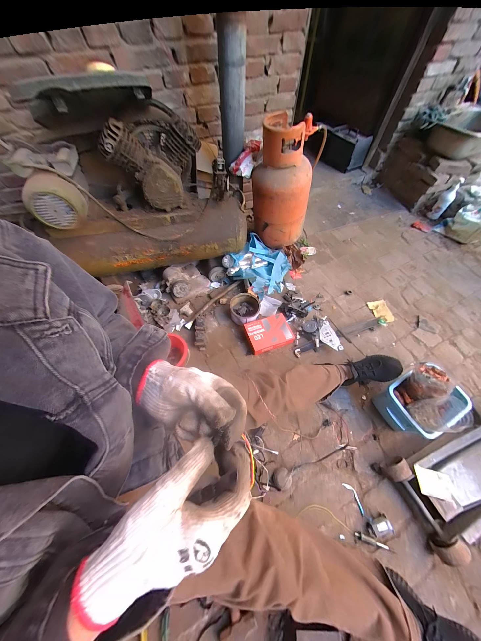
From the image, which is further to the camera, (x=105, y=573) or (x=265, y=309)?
(x=265, y=309)

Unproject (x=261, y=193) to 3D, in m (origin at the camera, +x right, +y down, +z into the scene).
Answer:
(0.102, -0.622, 1.006)

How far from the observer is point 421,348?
1.012 meters

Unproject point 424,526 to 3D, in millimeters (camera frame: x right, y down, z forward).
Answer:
(596, 665, 665)

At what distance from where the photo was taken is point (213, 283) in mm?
1218

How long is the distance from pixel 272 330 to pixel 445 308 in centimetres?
98.1

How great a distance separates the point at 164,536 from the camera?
16.9cm

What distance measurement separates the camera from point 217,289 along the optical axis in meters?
1.191

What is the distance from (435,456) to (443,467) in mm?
38

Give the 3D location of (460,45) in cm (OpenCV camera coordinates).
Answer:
(149.7, -187.6, 140.5)

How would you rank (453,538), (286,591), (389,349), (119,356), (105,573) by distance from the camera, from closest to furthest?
(105,573)
(119,356)
(286,591)
(453,538)
(389,349)

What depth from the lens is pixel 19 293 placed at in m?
0.174

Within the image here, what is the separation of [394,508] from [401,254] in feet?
4.469

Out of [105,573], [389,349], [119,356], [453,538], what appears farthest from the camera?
[389,349]

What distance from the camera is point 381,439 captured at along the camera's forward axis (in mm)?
806

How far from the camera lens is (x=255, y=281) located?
111.5 centimetres

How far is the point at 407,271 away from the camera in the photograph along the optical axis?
1.279m

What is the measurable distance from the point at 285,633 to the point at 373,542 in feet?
1.130

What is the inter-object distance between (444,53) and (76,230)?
2.594 meters

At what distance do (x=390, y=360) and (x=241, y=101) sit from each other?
3.666 ft

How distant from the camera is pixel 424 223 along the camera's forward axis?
1.535 meters

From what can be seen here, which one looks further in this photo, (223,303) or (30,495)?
(223,303)

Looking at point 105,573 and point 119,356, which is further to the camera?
point 119,356
